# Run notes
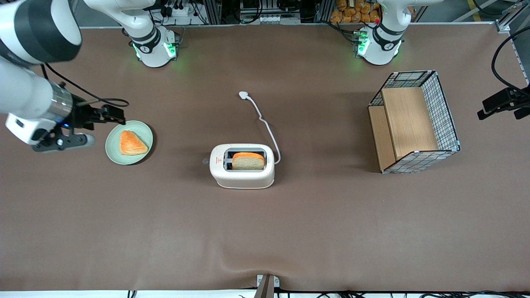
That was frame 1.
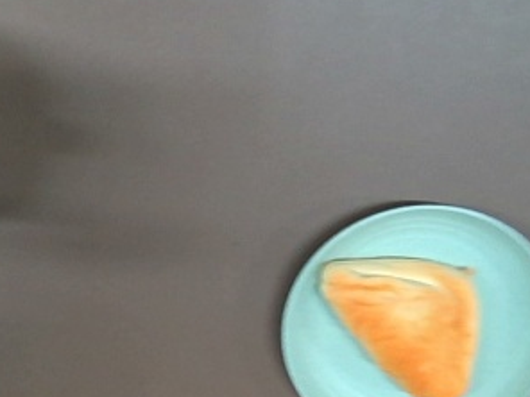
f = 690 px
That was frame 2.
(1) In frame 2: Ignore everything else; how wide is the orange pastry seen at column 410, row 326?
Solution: 9.7 centimeters
